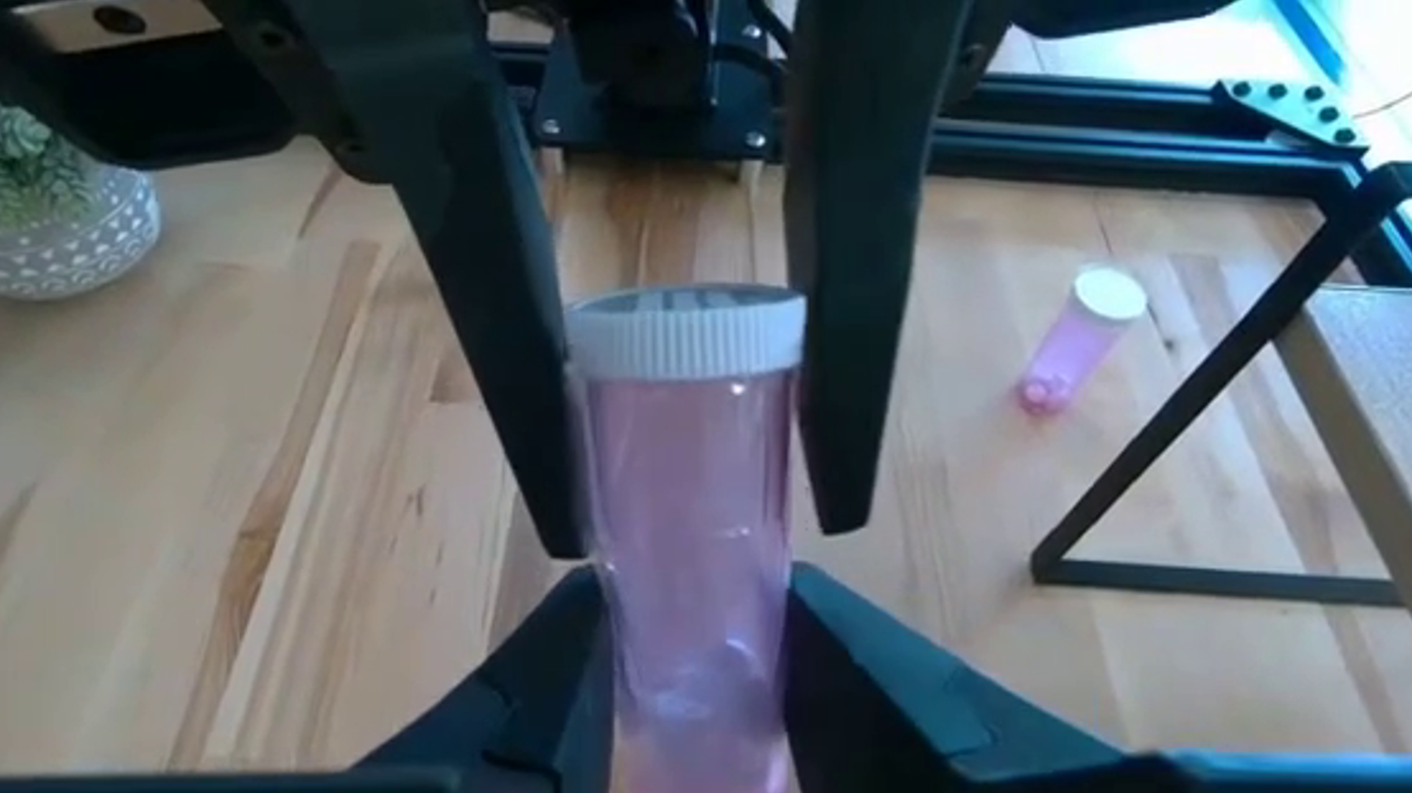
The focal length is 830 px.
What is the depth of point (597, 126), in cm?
43.3
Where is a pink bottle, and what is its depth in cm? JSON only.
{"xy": [686, 353], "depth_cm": 8.4}
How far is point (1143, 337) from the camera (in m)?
0.39
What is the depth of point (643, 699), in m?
0.10
